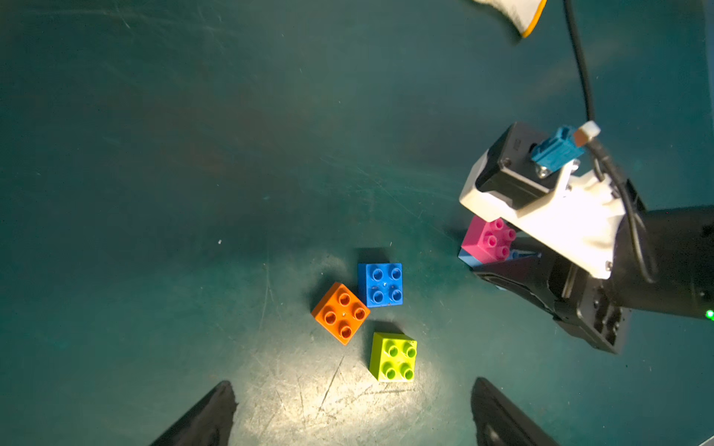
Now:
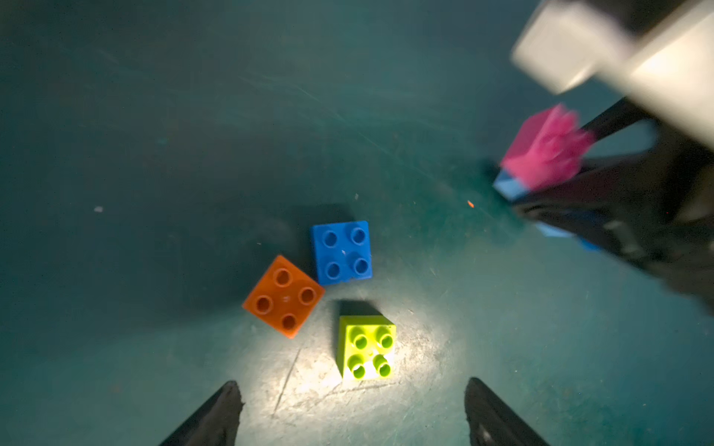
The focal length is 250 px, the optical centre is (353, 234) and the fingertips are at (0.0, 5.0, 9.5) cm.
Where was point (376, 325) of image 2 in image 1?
[403, 340]
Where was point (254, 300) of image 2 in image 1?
[324, 314]
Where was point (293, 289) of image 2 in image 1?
[351, 308]
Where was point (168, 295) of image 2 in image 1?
[258, 307]
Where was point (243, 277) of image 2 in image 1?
[309, 297]
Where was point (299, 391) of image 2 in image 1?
[340, 390]
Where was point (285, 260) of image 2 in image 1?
[344, 287]
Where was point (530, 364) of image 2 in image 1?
[512, 384]
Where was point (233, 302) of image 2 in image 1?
[301, 315]
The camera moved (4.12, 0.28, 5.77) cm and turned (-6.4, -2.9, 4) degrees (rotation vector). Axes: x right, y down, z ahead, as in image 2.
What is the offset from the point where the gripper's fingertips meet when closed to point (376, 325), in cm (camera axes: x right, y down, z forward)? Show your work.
Same point in image 1: (403, 340)
Lens distortion: small
With the camera's turn undone = (403, 340) rotated by (6.4, 2.9, -4) degrees = (420, 305)
Shift in x = 420 - 376 = 44 px
Pixels from centre = 420 - 353 = 67 px
Depth = (focal length * move right - pixels from centre * move ahead) / shift = (250 * 4.12 - 67 * 5.77) / 44 = (1030 - 386.59) / 44 = 643.41 / 44 = 14.6 cm
Right of the camera ~ 1.3 cm
Down from the camera ~ 5.0 cm
Offset = (right, down, depth) - fingertips = (1.3, 5.0, 14.6) - (0.0, 5.0, 9.5) = (1.3, 0.0, 5.1) cm
Would the fingertips close on that exact spot? no
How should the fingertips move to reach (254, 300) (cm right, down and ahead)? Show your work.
Same point in image 1: (324, 314)
Lens distortion: small
With the camera's turn undone = (324, 314) rotated by (6.4, 2.9, -4) degrees = (342, 285)
Shift in x = 342 - 254 = 88 px
Pixels from centre = 342 - 353 = -11 px
Depth = (focal length * move right - pixels from centre * move ahead) / shift = (250 * 4.12 - (-11) * 5.77) / 88 = (1030 - (-63.47)) / 88 = 1093.47 / 88 = 12.4 cm
Right of the camera ~ -4.9 cm
Down from the camera ~ 3.0 cm
Offset = (right, down, depth) - fingertips = (-4.9, 3.0, 12.4) - (0.0, 5.0, 9.5) = (-4.9, -2.0, 2.9) cm
Would the fingertips close on that exact spot? no
